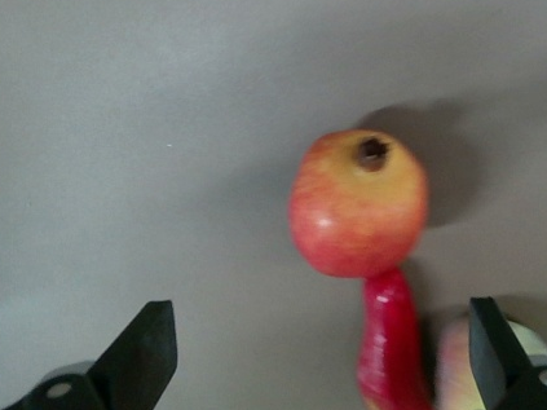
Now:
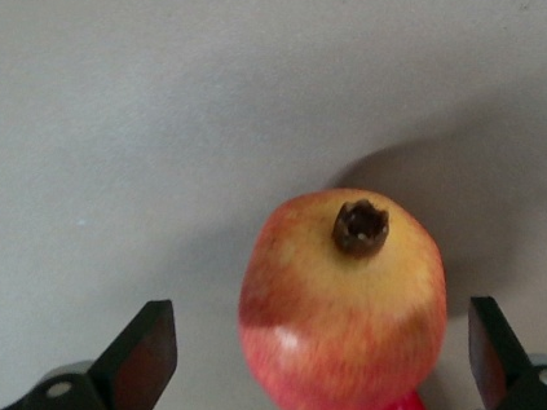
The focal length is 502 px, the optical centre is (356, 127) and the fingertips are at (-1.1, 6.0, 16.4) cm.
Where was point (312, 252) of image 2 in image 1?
[340, 166]
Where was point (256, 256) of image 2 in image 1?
[304, 167]
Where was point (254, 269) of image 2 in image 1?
[302, 175]
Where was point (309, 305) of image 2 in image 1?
[337, 198]
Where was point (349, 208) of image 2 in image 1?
[366, 140]
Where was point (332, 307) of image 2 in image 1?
[351, 199]
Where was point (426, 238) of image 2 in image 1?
[416, 164]
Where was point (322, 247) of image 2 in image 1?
[346, 163]
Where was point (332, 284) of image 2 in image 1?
[352, 186]
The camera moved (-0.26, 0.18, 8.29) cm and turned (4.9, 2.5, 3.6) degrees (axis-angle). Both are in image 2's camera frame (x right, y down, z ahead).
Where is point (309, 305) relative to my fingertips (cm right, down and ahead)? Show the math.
Same point in image 1: (337, 198)
Lens distortion: small
Corrected for the turn = (337, 198) rotated by (-4.9, -2.5, -3.6) degrees = (320, 244)
Disparity in y = 244 - 305 = -61 px
Pixels from centre = 244 - 127 = 117 px
Depth = (focal length * move down - pixels from centre * move ahead) / disparity = (502 * 0.18 - 117 * 8.29) / (-61) = (90.36 - 969.93) / (-61) = -879.57 / (-61) = 14.4 cm
Right of the camera = (x - centre x) * depth / focal length = (309 - 356) * 14.4 / 502 = -1.3 cm
Down from the camera = (y - centre y) * depth / focal length = (305 - 127) * 14.4 / 502 = 5.1 cm
Offset = (right, down, depth) - fingertips = (-1.3, 5.1, 14.4) - (-1.1, 6.0, 16.4) = (-0.2, -0.9, -2.0) cm
Between the fingers? maybe
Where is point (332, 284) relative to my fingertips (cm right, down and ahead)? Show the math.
Same point in image 1: (352, 186)
Lens distortion: small
Corrected for the turn = (352, 186) rotated by (-4.9, -2.5, -3.6) degrees = (335, 231)
Disparity in y = 231 - 284 = -53 px
Pixels from centre = 231 - 127 = 104 px
Depth = (focal length * move down - pixels from centre * move ahead) / disparity = (502 * 0.18 - 104 * 8.29) / (-53) = (90.36 - 862.16) / (-53) = -771.8 / (-53) = 14.6 cm
Right of the camera = (x - centre x) * depth / focal length = (332 - 356) * 14.6 / 502 = -0.7 cm
Down from the camera = (y - centre y) * depth / focal length = (284 - 127) * 14.6 / 502 = 4.6 cm
Offset = (right, down, depth) - fingertips = (-0.7, 4.6, 14.6) - (-1.1, 6.0, 16.4) = (0.4, -1.4, -1.8) cm
Between the fingers? maybe
